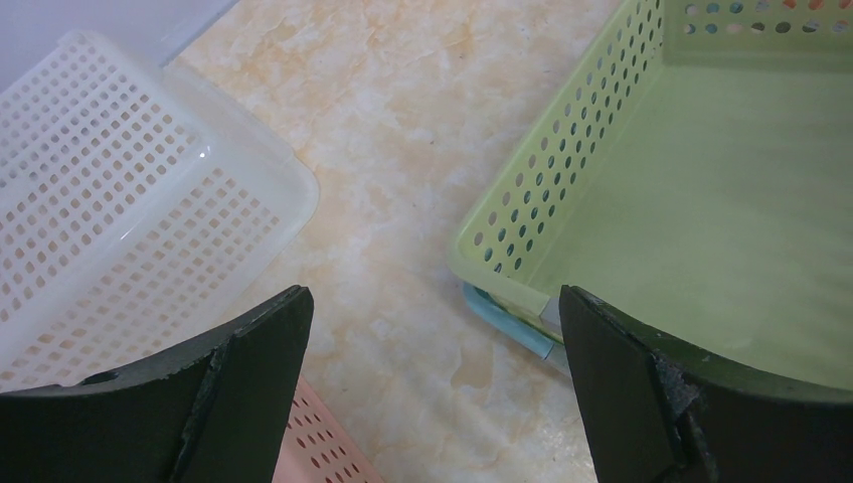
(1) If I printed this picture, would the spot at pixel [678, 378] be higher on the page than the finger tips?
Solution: no
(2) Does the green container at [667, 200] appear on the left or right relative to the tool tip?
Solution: right
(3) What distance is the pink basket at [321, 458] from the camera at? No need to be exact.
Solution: 0.27 metres
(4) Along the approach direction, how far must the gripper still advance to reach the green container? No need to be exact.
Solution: 0.14 metres
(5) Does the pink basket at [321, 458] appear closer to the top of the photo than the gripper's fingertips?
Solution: no
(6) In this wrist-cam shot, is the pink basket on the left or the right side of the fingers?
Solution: left
